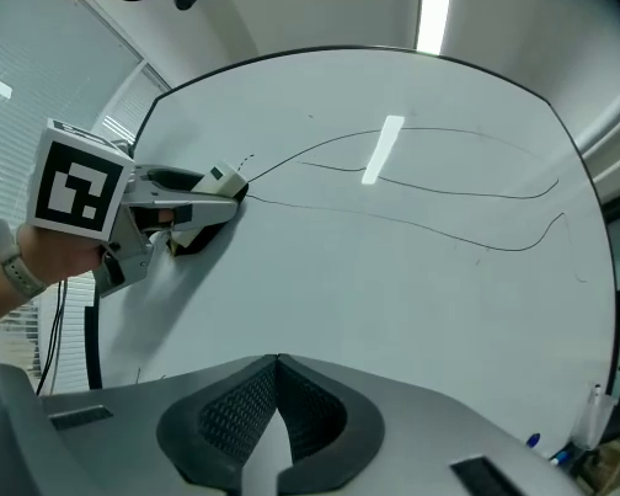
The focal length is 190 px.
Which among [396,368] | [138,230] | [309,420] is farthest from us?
[396,368]

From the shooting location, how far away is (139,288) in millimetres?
209

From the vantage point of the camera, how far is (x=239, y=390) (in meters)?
0.06

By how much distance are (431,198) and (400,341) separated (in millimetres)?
167

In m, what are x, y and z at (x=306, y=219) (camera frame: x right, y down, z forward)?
(-0.003, -0.033, 0.213)

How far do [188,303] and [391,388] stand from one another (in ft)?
0.76

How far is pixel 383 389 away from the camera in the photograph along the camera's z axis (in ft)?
0.21

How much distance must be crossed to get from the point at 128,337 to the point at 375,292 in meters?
0.36

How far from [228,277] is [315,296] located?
4.11 inches

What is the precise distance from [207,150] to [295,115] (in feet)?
0.50

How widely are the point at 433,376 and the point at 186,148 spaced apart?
485mm

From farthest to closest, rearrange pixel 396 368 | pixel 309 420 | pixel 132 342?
pixel 132 342 > pixel 396 368 > pixel 309 420

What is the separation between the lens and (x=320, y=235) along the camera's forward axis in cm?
20.7

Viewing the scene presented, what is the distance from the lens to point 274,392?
0.09 metres

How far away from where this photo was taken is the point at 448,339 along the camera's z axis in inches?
6.65

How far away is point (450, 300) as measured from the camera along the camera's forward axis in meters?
0.18

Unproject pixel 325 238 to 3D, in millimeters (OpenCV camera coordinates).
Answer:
(17, -11, 206)

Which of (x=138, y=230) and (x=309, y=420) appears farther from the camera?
(x=138, y=230)

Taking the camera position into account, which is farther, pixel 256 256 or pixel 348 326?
pixel 256 256

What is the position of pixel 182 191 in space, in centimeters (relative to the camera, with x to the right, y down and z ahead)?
(-12.1, -5.7, 15.2)

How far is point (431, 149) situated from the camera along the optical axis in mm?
224

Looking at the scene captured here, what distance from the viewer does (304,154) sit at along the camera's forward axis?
23.6 cm

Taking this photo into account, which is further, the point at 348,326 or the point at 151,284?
the point at 151,284
